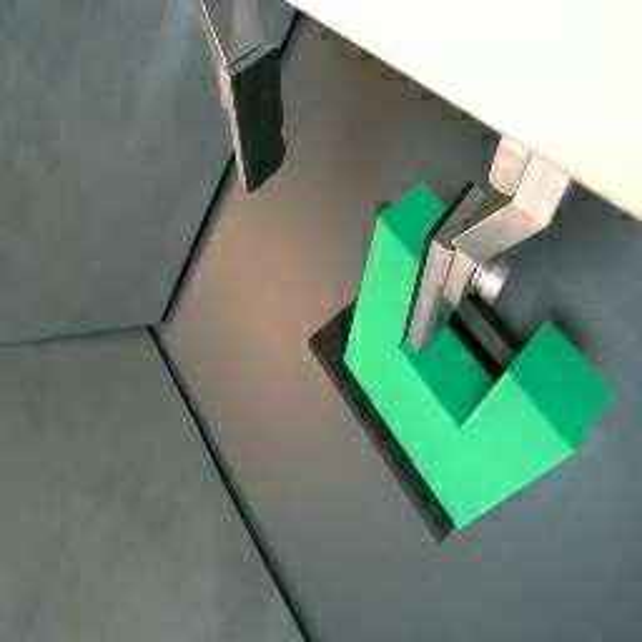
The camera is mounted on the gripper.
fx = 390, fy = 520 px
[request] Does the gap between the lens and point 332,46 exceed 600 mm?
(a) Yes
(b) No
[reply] b
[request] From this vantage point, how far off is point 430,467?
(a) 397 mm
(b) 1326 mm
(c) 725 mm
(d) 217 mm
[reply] d
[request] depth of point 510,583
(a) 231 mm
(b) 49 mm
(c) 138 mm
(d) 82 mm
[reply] a
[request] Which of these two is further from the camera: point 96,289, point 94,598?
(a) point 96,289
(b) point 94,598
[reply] a
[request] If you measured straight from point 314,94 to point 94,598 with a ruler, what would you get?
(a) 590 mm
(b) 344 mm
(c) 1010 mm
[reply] b
